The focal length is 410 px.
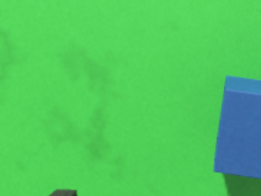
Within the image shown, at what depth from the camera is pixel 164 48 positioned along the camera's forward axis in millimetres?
177

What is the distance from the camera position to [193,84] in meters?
0.177

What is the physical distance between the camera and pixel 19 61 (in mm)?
193

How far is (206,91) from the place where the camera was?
6.94 inches

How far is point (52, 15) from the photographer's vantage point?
0.185m

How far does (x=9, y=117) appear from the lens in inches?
7.86

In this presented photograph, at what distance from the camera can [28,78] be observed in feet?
0.635

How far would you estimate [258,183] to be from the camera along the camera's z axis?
17.9 centimetres
